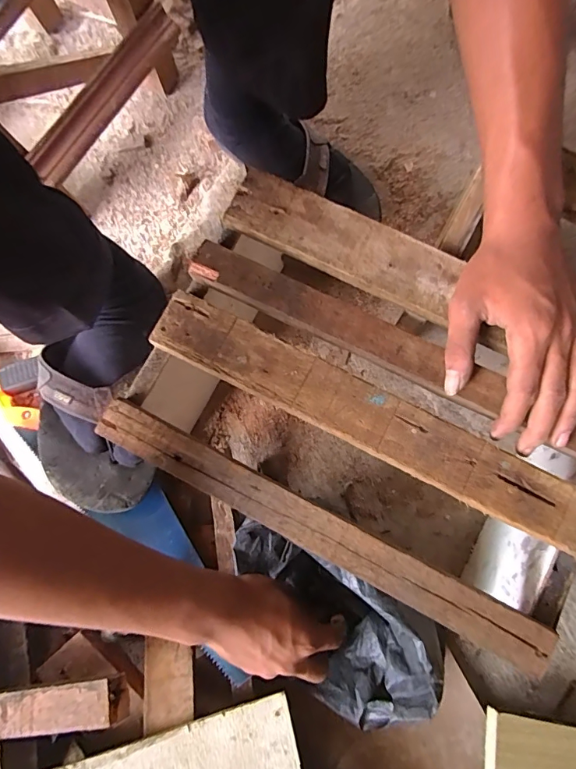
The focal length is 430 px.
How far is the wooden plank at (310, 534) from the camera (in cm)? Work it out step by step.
Edges: (106, 410), (551, 659)
Real size ≈ 36.8 cm
Size in the image = √((551 - 106)² + (659 - 410)²) = 510 px
Distance from the camera = focal length · real size / size in the image = 430 · 36.8 / 510 = 31.0 cm
